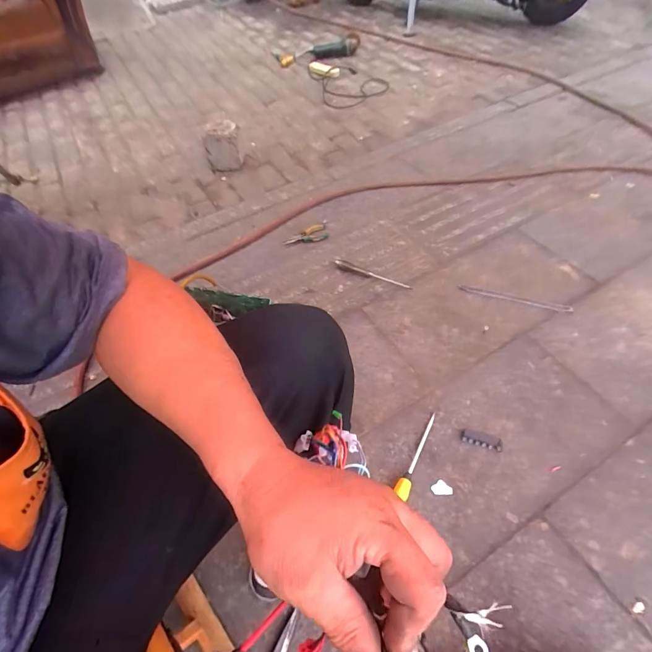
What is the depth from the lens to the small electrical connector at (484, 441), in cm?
75.1
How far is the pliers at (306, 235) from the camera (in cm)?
118.4
